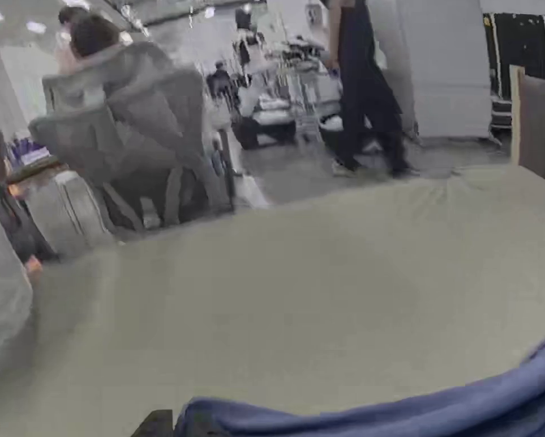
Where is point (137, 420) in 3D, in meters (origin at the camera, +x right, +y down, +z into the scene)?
(-0.189, 0.301, 0.383)

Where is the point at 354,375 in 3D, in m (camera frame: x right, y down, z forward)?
(0.134, 0.223, 0.440)

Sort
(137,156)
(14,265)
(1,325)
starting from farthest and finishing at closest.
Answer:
(137,156), (14,265), (1,325)

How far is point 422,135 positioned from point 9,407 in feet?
11.51

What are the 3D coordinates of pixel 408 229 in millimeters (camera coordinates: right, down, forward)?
(345, 15, 785)

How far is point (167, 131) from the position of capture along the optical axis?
2.855 ft

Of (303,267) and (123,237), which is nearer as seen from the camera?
(303,267)

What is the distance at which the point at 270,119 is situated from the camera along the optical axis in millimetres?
3529

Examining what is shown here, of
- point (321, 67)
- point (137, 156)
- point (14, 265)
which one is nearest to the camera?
point (14, 265)

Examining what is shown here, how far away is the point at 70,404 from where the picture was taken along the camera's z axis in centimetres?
40.2

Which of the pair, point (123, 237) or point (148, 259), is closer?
point (148, 259)

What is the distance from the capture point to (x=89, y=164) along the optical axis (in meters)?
0.88

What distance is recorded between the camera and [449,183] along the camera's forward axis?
100.1cm

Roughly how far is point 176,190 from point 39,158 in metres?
1.05

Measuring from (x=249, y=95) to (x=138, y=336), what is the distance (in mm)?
3397

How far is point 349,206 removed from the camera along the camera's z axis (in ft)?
3.06

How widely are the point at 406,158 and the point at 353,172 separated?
23.37 inches

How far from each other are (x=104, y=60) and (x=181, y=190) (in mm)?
472

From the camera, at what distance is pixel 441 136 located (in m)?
3.03

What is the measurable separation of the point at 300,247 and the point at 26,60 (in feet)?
23.76

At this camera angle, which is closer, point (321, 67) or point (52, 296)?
point (52, 296)

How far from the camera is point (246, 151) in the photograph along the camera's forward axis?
3.58 meters

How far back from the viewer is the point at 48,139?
0.77 metres
